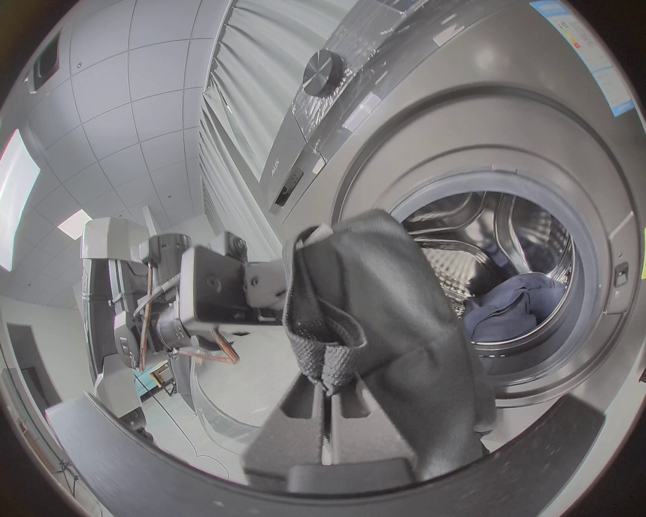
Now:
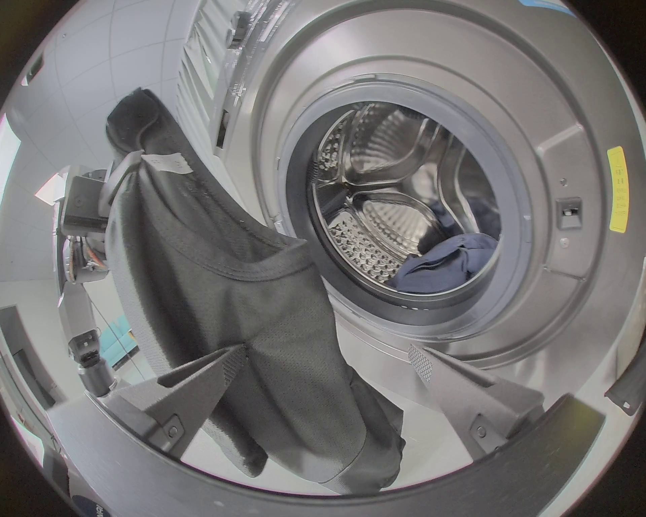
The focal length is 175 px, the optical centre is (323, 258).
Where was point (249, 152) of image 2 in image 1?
[330, 217]
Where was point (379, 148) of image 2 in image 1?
hidden
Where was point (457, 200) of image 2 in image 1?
[509, 240]
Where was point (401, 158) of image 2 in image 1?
[456, 208]
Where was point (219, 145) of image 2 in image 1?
[279, 203]
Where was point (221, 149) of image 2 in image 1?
[280, 206]
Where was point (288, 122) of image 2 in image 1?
[392, 192]
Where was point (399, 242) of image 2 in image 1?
[455, 287]
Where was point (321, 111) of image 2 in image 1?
[449, 191]
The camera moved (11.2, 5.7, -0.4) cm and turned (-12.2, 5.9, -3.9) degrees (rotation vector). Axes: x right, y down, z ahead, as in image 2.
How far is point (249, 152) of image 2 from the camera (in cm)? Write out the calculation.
In image 1: (330, 217)
Lens distortion: too large to triangulate
Estimated depth: about 25.0 cm
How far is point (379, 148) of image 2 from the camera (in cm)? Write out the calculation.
In image 1: hidden, so can't triangulate
Estimated depth: about 38.9 cm
